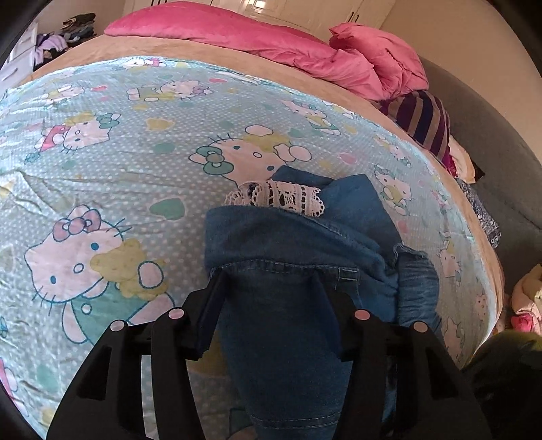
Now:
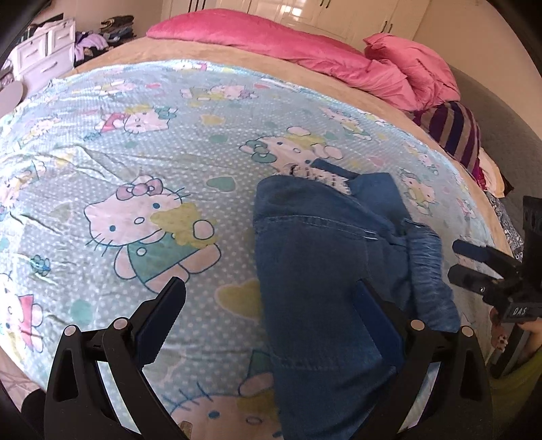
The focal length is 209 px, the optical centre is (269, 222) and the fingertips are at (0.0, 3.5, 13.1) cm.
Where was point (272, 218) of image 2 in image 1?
[226, 266]
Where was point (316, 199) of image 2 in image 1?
[280, 234]
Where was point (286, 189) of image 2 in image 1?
[239, 226]
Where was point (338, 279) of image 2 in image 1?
[315, 332]
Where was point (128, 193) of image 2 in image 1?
[64, 231]
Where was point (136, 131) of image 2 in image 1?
[75, 146]
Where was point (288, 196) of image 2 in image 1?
[243, 238]
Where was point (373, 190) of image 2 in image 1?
[352, 199]
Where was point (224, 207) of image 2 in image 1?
[172, 242]
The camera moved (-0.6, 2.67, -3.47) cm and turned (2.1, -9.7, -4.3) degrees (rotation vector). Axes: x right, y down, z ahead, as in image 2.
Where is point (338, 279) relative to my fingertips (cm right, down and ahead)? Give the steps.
Same point in image 1: (315, 332)
Lens distortion: too large to triangulate
Depth ≈ 12.0 cm
Right of the camera ≈ 4.3 cm
Down from the camera ≈ 3.5 cm
Offset = (right, down, depth) - fingertips = (4.3, 3.5, 12.0) - (0.0, 3.5, 13.1) = (4.3, 0.0, -1.1) cm
Would closing now pinch that exact spot? maybe
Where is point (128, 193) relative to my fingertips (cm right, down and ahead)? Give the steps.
Same point in image 1: (64, 231)
Lens distortion: too large to triangulate
Depth ≈ 15.7 cm
Right of the camera ≈ -12.8 cm
Down from the camera ≈ -2.7 cm
Offset = (right, down, depth) - fingertips = (-12.8, -2.7, 15.7) - (0.0, 3.5, 13.1) = (-12.8, -6.2, 2.6) cm
Would closing now pinch that exact spot? no
